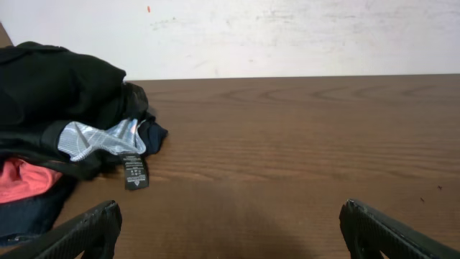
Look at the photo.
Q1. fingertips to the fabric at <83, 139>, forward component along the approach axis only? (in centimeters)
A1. 17.4 cm from the fingertips.

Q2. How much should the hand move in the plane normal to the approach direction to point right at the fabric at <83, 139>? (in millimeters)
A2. To center the fabric at <83, 139> on the tool axis, the gripper moves 178 mm to the left and 61 mm down.

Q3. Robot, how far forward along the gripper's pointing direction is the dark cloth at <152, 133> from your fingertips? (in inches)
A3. Something like 10.0 in.

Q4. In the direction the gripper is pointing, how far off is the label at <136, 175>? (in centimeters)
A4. 17.4 cm from the fingertips.

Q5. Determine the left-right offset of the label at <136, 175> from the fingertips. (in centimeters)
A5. Approximately 12.3 cm to the left.

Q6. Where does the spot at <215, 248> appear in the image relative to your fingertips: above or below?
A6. The spot at <215, 248> appears below the fingertips in the image.

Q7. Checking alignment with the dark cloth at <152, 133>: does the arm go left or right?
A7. Left, I think.

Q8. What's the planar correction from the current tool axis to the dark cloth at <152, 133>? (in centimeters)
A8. Move the gripper 12.3 cm to the left and 9.3 cm down.

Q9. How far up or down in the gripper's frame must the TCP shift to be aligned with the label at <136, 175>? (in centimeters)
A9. The up/down move of the end effector in its own frame that lines it up with the label at <136, 175> is 11.5 cm down.

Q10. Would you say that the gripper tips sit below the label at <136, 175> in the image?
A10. Yes.

